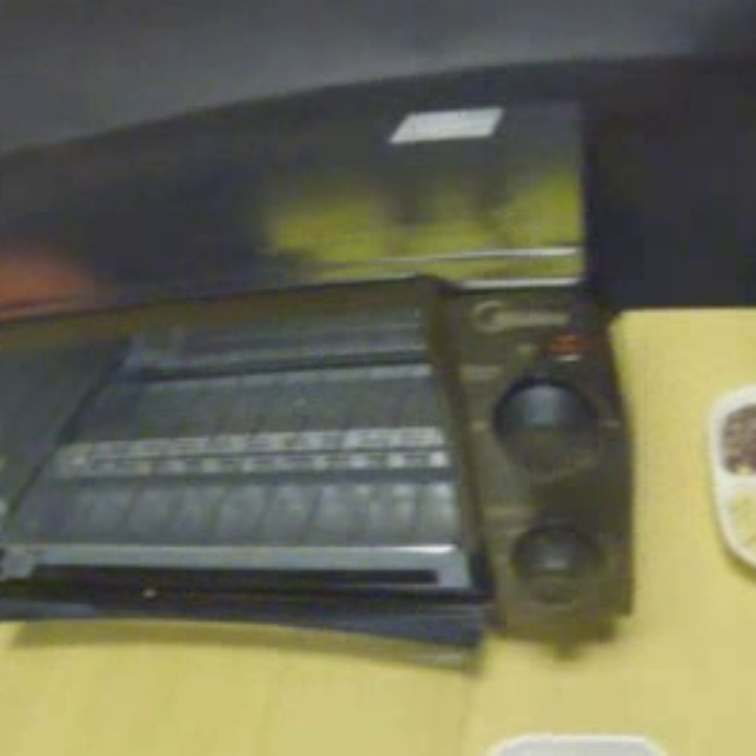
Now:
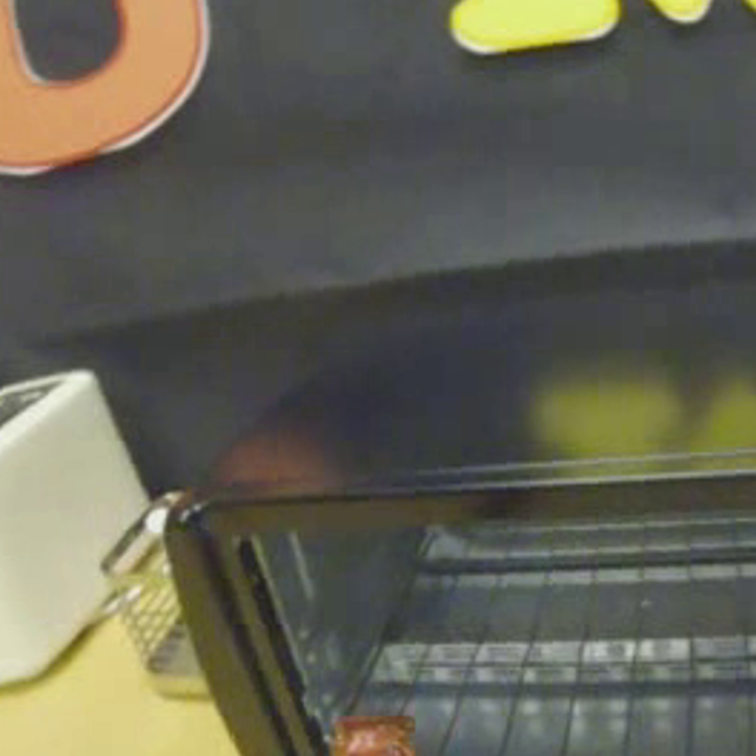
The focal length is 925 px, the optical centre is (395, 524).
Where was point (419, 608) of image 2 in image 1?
[104, 412]
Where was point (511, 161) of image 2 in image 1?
[218, 20]
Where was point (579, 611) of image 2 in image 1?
[222, 411]
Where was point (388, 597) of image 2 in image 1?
[67, 404]
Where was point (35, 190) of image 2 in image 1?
out of view
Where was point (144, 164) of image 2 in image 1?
out of view
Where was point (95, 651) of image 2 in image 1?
out of view
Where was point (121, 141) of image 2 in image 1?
out of view
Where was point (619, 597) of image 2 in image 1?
[258, 402]
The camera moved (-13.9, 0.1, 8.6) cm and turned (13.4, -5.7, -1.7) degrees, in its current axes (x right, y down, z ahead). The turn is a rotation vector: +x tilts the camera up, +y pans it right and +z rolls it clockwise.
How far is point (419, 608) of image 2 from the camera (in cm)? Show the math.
In image 1: (104, 412)
Lens distortion: too large to triangulate
Depth by eye ≈ 46.5 cm
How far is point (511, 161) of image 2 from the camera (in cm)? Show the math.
In image 1: (218, 20)
Lens distortion: too large to triangulate
Depth by eye ≈ 59.5 cm
